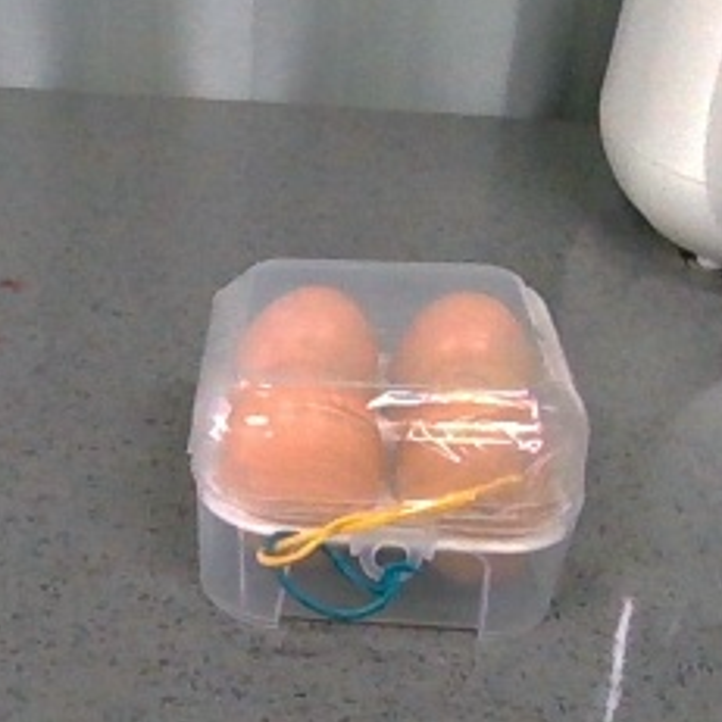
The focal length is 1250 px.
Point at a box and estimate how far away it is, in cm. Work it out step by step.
Position in the image: (386, 429)
Opposite edges: (191, 436), (585, 453)
Size in the image = √((585 - 191)² + (453 - 436)²) = 394 px
True size ≈ 9.9 cm
Distance from the camera = focal length × true size / size in the image = 1250 × 9.9 / 394 = 31.4 cm
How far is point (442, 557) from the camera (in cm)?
31.2
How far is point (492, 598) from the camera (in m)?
0.32
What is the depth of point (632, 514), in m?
0.38
